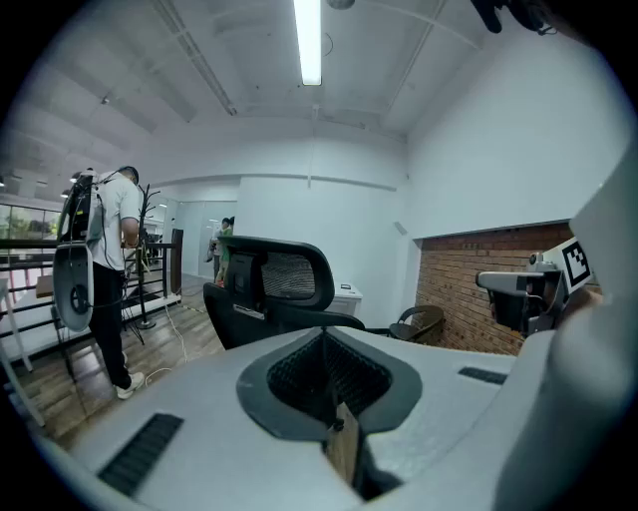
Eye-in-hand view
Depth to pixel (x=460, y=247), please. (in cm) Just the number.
119.9
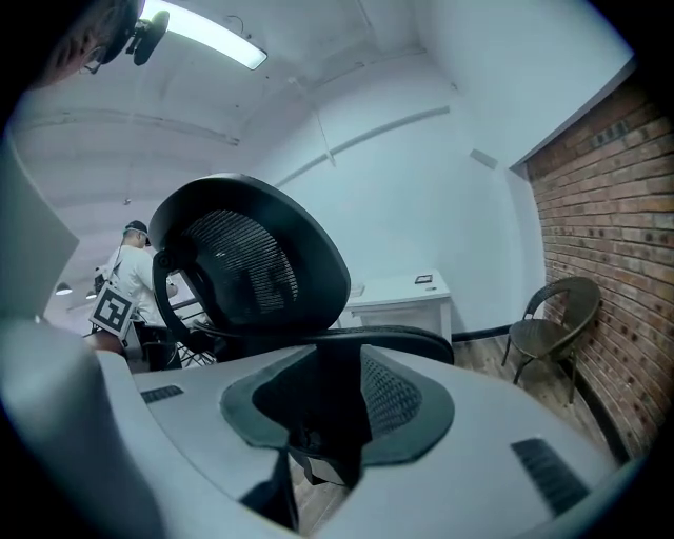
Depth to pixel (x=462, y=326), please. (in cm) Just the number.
123.2
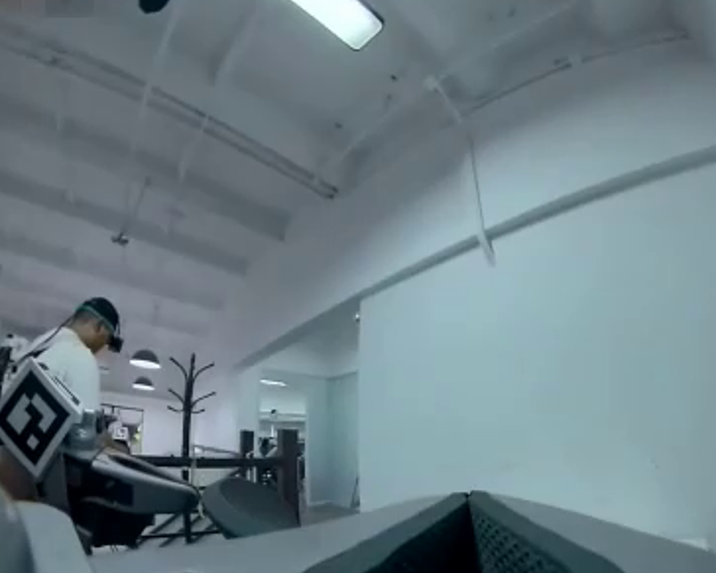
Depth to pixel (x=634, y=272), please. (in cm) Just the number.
79.1
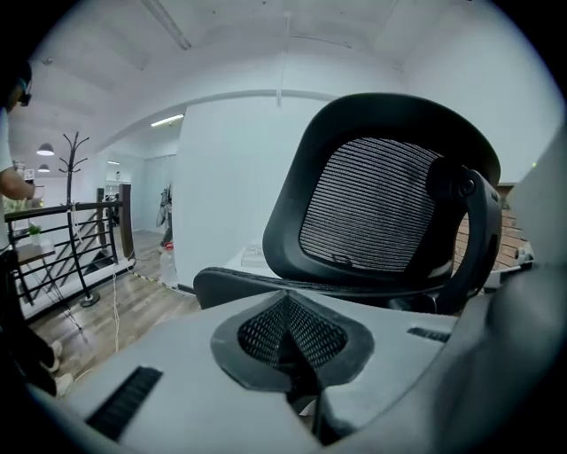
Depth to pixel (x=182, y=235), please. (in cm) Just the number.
120.3
